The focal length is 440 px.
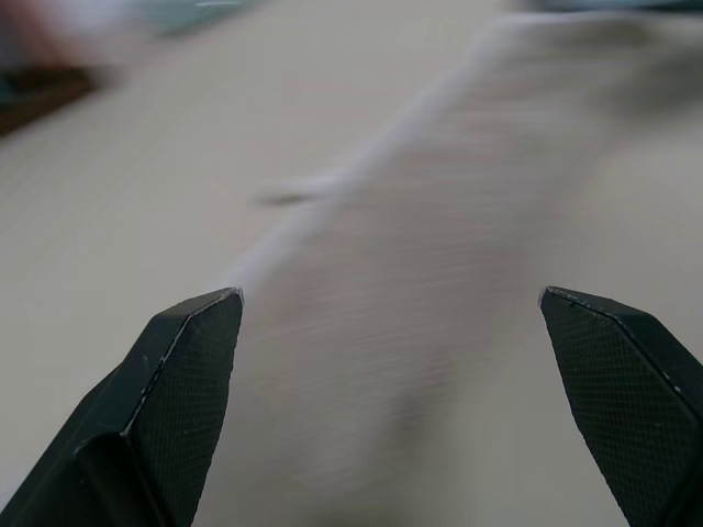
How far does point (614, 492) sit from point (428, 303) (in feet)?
0.301

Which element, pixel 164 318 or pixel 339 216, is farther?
pixel 339 216

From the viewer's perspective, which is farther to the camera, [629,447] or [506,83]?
[506,83]

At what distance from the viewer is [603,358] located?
0.254 ft

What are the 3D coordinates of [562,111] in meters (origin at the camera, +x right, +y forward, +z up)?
(0.118, 0.241, 0.086)

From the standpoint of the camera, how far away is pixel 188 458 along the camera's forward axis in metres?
0.069

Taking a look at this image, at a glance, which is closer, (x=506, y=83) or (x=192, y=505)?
(x=192, y=505)

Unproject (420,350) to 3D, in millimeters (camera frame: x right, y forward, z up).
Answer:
(23, 147, -29)

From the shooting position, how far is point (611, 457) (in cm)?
7.5

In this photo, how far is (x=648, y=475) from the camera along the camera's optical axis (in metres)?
0.065

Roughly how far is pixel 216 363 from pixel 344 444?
2.23 inches

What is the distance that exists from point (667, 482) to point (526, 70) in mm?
278

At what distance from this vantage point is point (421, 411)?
0.131 m

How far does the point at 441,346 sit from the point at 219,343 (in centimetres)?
8.4

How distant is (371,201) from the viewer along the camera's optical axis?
210 millimetres

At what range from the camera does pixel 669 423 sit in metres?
0.061

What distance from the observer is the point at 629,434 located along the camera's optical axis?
0.070 metres

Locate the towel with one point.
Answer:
[439,276]
